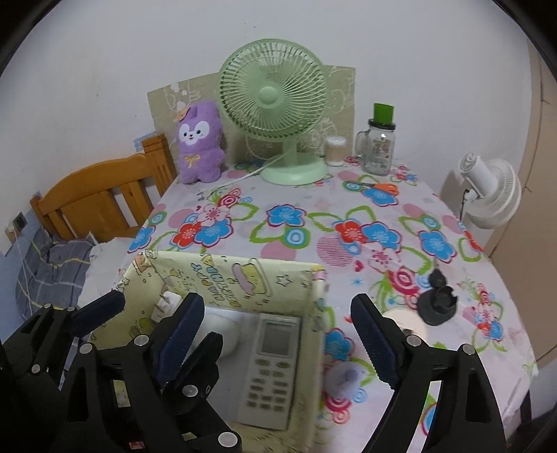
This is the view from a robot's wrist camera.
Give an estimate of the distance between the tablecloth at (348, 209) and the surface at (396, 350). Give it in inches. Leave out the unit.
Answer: 14
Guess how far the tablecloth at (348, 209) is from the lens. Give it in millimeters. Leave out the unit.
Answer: 391
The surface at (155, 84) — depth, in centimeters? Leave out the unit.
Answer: 42
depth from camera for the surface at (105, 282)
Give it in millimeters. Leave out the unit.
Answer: 374
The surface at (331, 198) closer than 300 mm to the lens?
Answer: no
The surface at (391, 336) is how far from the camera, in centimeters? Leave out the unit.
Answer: 7
